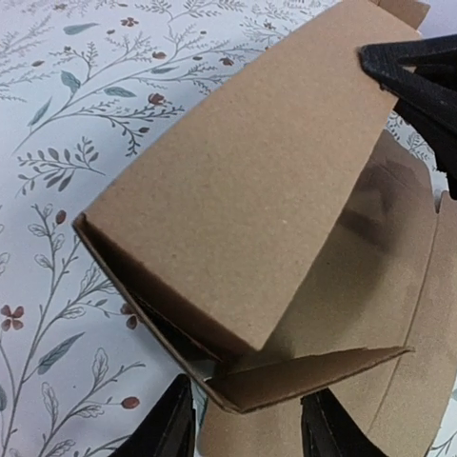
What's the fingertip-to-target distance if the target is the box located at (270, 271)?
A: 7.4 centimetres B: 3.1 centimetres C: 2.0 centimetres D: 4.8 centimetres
D
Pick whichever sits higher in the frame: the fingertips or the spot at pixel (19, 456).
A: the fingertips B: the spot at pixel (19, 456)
A
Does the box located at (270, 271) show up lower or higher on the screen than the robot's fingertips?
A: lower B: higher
B
